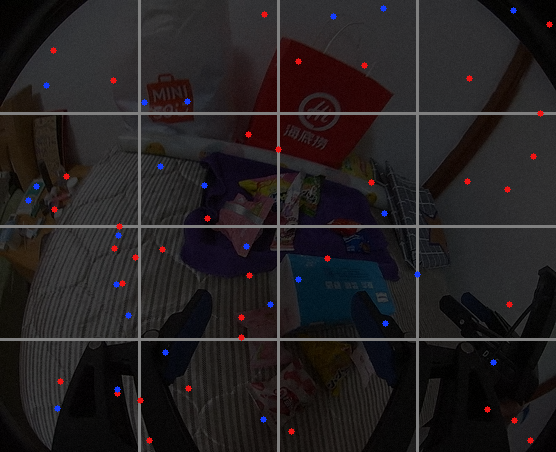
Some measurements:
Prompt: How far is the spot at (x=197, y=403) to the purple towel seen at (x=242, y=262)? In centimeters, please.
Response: 16.9 centimetres

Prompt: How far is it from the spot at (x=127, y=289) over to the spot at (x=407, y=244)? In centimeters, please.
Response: 54.0 centimetres

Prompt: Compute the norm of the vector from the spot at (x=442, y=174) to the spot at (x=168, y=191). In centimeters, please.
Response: 85.1 centimetres

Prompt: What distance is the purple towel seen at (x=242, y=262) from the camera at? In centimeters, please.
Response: 24.4 centimetres

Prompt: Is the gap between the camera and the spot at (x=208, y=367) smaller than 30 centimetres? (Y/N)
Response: Y

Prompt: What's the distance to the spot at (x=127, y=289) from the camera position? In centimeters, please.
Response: 19.1 centimetres

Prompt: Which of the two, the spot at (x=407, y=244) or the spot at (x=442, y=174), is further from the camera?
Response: the spot at (x=442, y=174)

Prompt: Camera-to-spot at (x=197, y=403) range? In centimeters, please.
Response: 15.2 centimetres

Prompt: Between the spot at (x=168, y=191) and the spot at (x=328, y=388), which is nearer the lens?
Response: the spot at (x=328, y=388)

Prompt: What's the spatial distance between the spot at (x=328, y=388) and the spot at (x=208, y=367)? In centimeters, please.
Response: 13.7 centimetres

